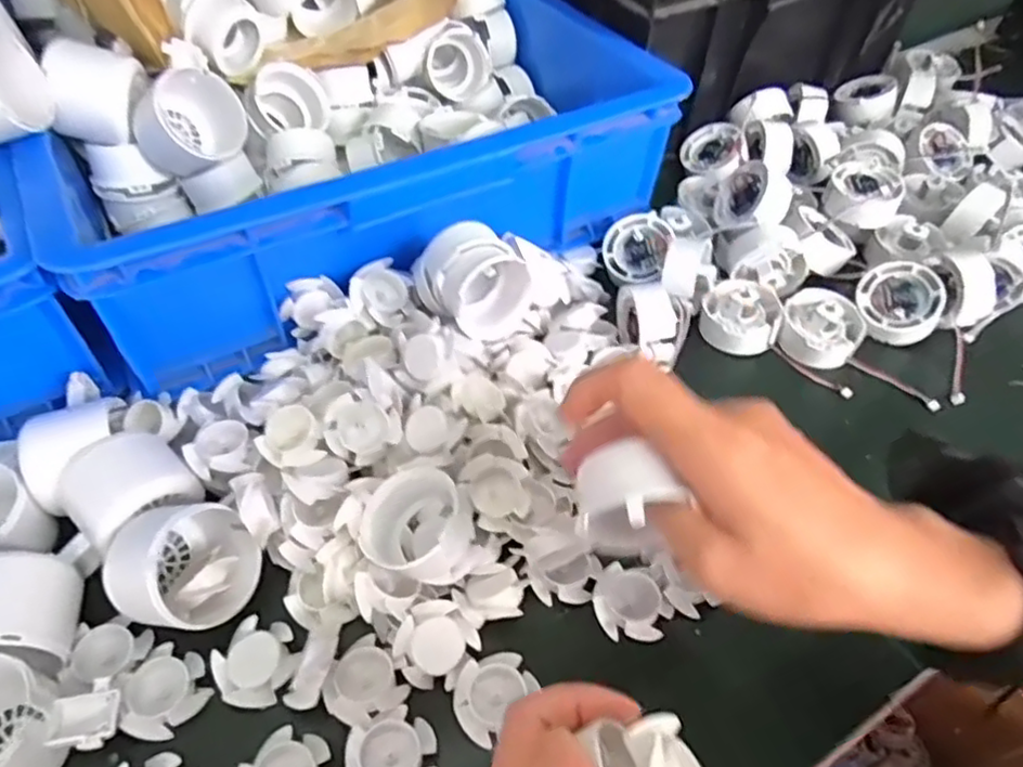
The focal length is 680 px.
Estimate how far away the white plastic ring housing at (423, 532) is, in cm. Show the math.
Endpoints: (420, 465), (421, 582)
Actual size ≈ 5.9 cm
Size in the image = sqrt((421 - 420)^2 + (582 - 465)^2) = 117 px
Depth = focal length * actual size / size in the image = 680 * 5.9 / 117 = 34.3 cm
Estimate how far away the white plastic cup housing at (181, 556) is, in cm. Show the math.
Endpoints: (102, 566), (262, 566)
Actual size ≈ 8.2 cm
Size in the image = 262 - 102 = 160 px
Depth = focal length * actual size / size in the image = 680 * 8.2 / 160 = 34.8 cm
